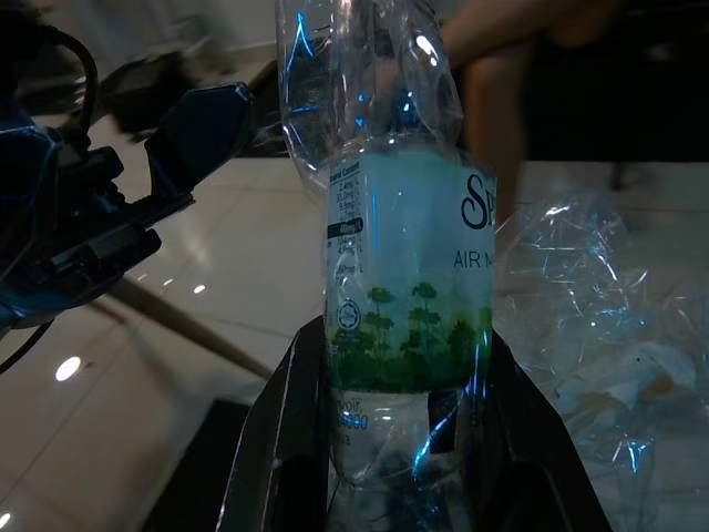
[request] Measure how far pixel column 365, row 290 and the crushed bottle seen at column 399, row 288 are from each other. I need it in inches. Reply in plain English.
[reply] About 0.2 in.
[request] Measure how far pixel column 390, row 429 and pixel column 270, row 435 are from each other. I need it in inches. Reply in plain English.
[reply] About 0.8 in.
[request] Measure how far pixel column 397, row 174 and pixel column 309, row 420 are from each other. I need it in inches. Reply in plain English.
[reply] About 1.6 in.
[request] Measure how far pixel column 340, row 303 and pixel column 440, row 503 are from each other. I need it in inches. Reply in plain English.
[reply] About 1.5 in.
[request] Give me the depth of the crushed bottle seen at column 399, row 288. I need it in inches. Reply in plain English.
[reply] Close to 2.9 in.
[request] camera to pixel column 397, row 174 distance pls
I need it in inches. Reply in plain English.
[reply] Estimated at 3.0 in.
